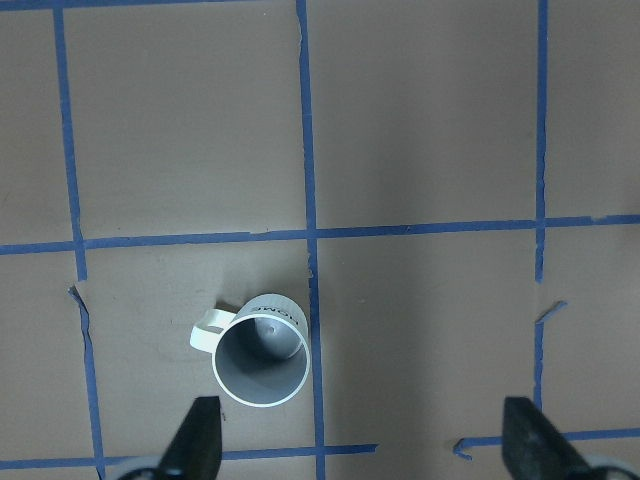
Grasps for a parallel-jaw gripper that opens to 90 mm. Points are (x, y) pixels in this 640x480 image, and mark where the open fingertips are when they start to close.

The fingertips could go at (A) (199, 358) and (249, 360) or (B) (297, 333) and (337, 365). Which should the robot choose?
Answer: A

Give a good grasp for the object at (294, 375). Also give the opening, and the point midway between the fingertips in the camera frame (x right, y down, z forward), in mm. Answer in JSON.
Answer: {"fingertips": [[280, 333], [305, 301]], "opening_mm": 40, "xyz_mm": [-30, 74, 438]}

